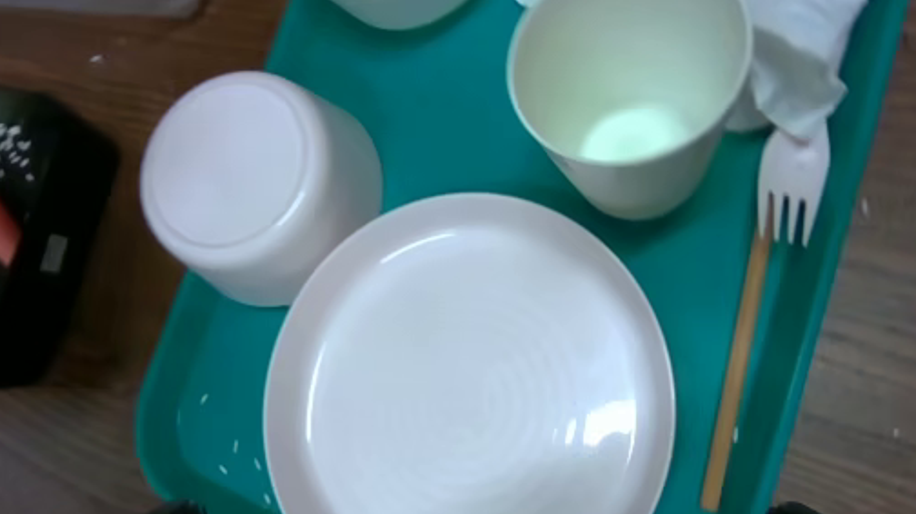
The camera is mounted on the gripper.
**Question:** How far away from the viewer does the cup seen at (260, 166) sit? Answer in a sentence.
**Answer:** The distance between the lens and the cup seen at (260, 166) is 263 millimetres.

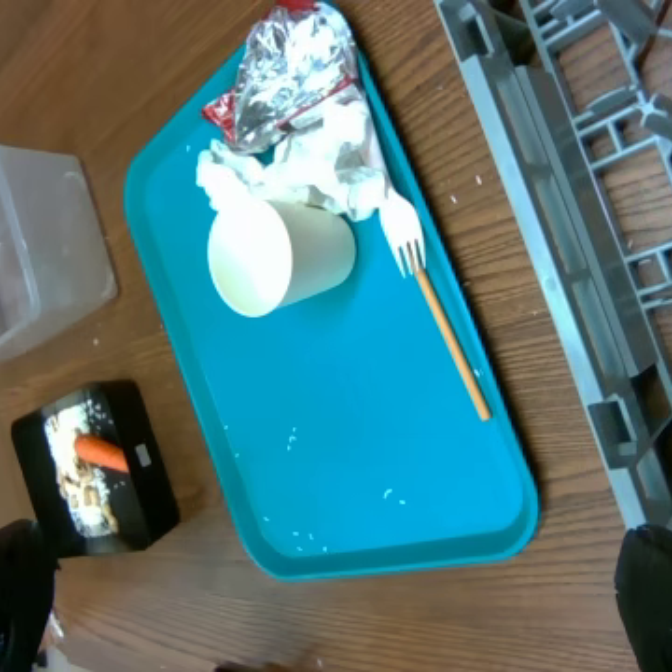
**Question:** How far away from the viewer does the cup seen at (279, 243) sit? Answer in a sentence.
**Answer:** The distance between the lens and the cup seen at (279, 243) is 370 millimetres.

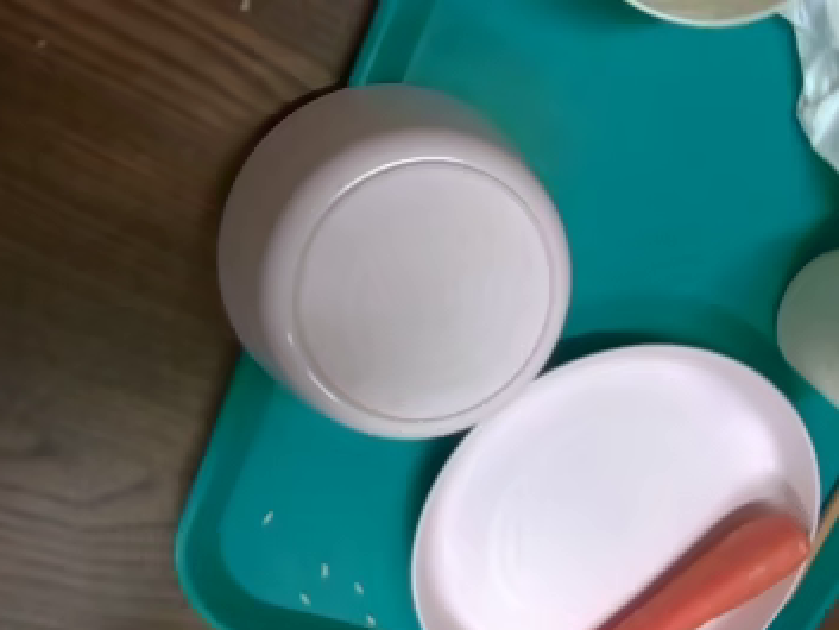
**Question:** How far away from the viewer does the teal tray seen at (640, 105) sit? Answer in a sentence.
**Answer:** The distance between the lens and the teal tray seen at (640, 105) is 283 millimetres.

